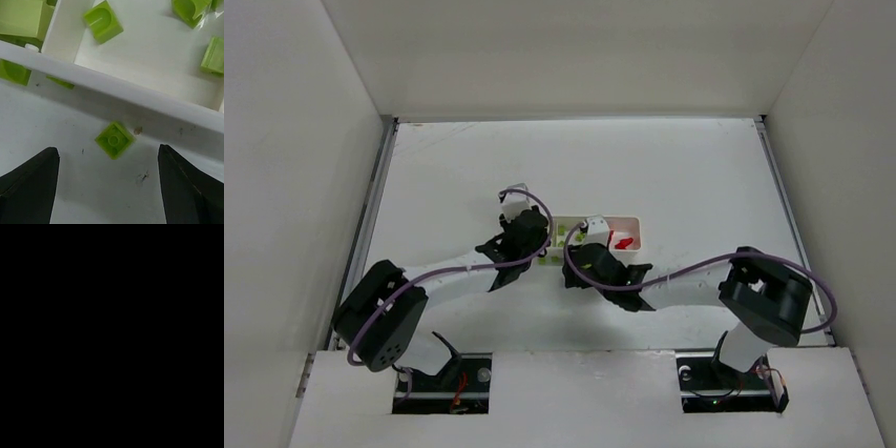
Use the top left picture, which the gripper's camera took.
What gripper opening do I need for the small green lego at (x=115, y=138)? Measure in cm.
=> about 1.7 cm
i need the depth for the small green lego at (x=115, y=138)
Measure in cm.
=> about 16.1 cm
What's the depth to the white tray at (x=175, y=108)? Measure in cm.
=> about 10.3 cm
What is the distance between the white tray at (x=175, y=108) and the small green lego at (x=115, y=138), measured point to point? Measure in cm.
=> about 6.4 cm
